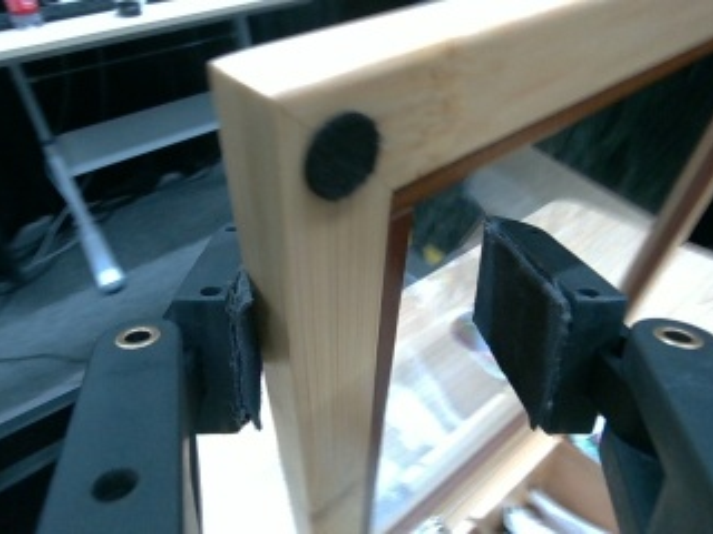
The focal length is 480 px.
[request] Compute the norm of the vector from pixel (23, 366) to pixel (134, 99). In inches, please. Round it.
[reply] distance from pixel (23, 366) to pixel (134, 99) is roughly 39 in
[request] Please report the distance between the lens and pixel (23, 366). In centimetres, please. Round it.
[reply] The z-distance from the camera to pixel (23, 366) is 130 cm.
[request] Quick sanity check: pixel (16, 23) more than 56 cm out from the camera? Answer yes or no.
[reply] Yes
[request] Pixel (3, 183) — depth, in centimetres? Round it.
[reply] From the lens, pixel (3, 183) is about 166 cm away.
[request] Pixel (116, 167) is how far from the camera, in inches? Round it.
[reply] The depth of pixel (116, 167) is 75 in.
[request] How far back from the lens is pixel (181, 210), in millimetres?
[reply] Pixel (181, 210) lies at roughly 1903 mm from the camera.
